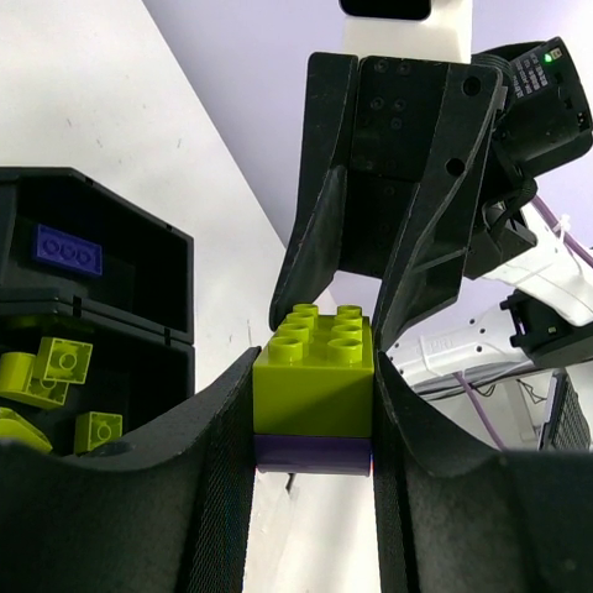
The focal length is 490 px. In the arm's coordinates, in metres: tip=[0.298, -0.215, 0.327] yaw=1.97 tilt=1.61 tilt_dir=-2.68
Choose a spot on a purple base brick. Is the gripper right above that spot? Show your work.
Purple base brick: at (310, 452)
Spot straight below the gripper: (316, 356)
Offset right in the image ~ -0.004 m
Offset up in the image ~ -0.034 m
Image right, in the arm's axes = (cos(yaw), sin(yaw)) = (cos(1.97), sin(1.97)) = (-0.389, 0.921)
Image up, in the arm's axes = (-sin(yaw), cos(yaw)) = (-0.921, -0.389)
Move = offset right * image right + offset up * image up = -0.004 * (-0.389, 0.921) + (-0.034) * (-0.921, -0.389) = (0.033, 0.010) m
Goal = tip + move = (0.298, -0.215) + (0.033, 0.010) = (0.331, -0.205) m
Length of the move = sqrt(0.033**2 + 0.010**2) = 0.034 m
Lined up (within 0.02 m)? 0.034 >= 0.02, so no
